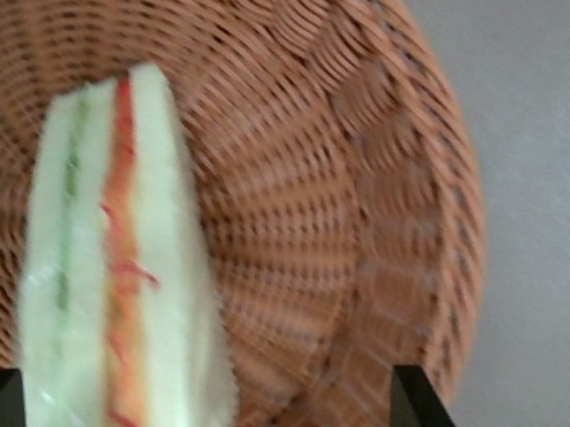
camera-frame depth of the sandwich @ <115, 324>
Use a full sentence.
In camera coordinates, the sandwich @ <115, 324> has a depth of 18.2 cm.
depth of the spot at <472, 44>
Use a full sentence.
In camera coordinates, the spot at <472, 44> has a depth of 26.2 cm.
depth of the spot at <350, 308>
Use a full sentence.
In camera coordinates, the spot at <350, 308> has a depth of 27.3 cm.
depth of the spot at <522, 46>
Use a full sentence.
In camera coordinates, the spot at <522, 46> has a depth of 26.2 cm.
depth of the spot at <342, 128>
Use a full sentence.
In camera coordinates, the spot at <342, 128> has a depth of 25.7 cm.
